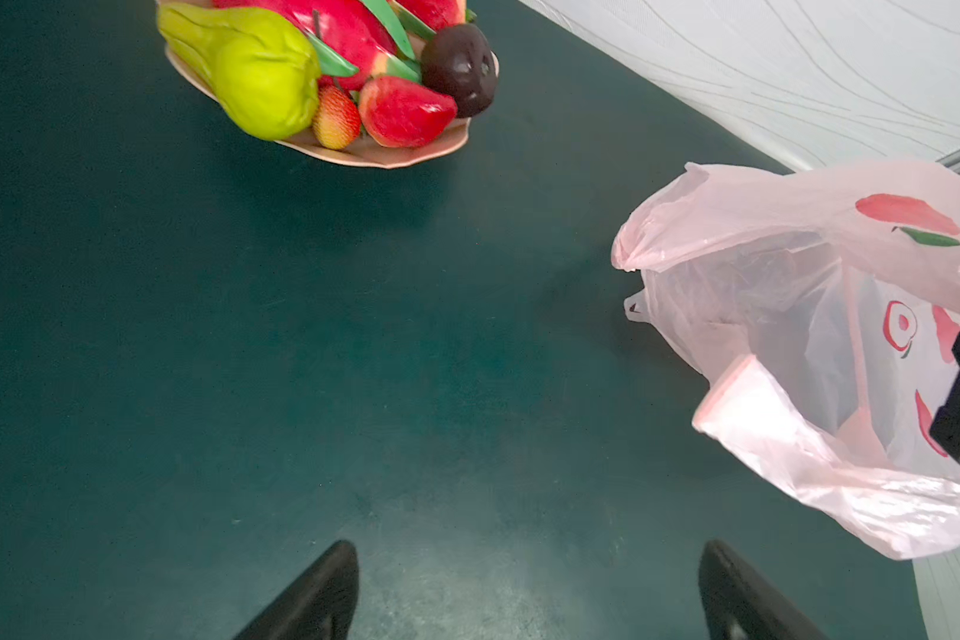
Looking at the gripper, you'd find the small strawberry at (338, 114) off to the left in this shot.
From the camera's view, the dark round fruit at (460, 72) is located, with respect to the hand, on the left.
